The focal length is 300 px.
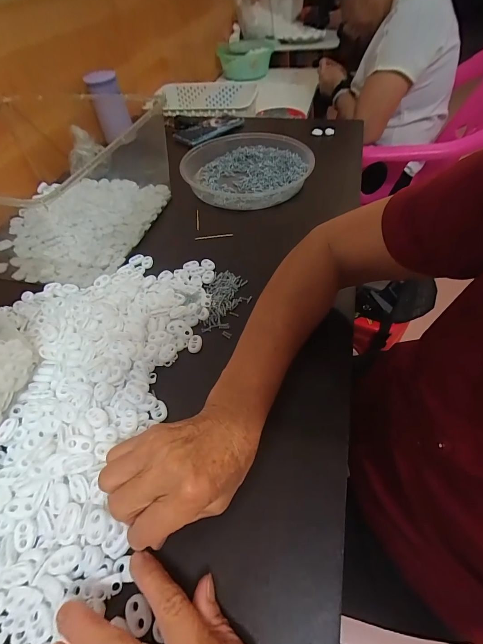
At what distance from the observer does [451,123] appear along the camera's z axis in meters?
1.072

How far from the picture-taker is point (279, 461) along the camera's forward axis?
0.277 m

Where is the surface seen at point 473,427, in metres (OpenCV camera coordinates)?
(0.168, 0.077, 0.217)

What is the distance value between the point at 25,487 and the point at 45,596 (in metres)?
0.077

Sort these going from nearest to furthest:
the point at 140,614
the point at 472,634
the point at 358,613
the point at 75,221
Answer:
1. the point at 140,614
2. the point at 472,634
3. the point at 358,613
4. the point at 75,221

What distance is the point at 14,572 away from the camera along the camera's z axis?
0.214 metres

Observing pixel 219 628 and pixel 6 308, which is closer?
pixel 219 628

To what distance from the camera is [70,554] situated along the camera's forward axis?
217mm

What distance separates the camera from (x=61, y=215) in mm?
500

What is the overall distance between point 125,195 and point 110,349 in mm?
330

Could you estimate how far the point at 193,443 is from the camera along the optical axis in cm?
21.4

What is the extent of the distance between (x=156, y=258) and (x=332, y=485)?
1.607 ft

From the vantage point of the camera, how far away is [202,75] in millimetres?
1468

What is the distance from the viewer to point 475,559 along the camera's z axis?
0.234 meters

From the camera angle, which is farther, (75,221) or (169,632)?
(75,221)

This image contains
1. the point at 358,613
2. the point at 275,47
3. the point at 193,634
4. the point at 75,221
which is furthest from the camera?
the point at 275,47

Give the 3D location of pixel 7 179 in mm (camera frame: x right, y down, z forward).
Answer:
(-424, -257, 556)

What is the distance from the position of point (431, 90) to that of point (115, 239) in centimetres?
101.7

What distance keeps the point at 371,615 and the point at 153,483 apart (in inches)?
14.86

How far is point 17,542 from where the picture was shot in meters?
0.226

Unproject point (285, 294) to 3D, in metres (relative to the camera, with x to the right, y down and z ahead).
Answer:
(0.041, -0.026, 0.287)

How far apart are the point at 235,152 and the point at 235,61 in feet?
3.223

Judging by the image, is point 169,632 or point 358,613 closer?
point 169,632
